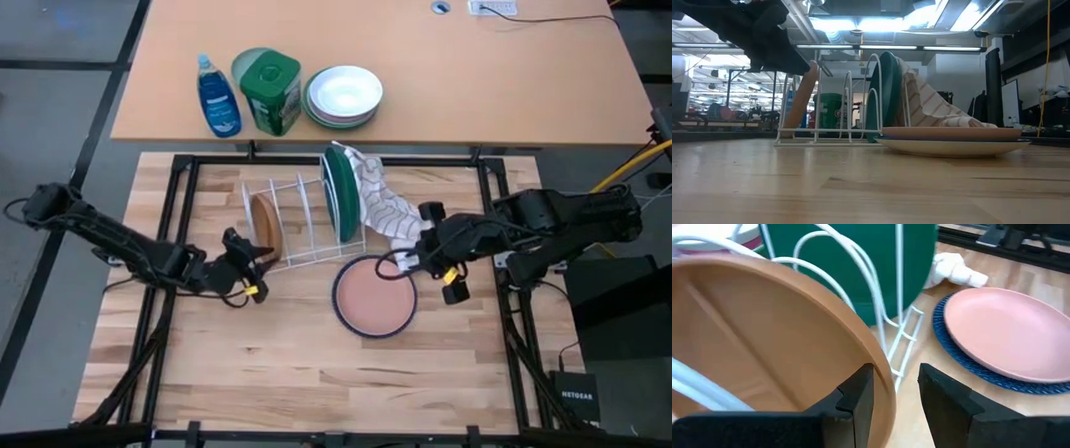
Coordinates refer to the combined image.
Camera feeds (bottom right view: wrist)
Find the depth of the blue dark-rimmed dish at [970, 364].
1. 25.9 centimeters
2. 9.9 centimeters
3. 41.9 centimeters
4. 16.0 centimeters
1. 25.9 centimeters

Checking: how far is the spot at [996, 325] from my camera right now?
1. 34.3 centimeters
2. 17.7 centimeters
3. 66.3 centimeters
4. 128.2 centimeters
1. 34.3 centimeters

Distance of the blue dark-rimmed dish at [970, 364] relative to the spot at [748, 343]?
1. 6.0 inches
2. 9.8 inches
2. 9.8 inches

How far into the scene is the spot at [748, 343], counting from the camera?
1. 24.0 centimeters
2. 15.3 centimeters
2. 15.3 centimeters

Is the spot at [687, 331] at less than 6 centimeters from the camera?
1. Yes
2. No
2. No

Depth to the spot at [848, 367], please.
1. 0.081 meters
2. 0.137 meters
2. 0.137 meters

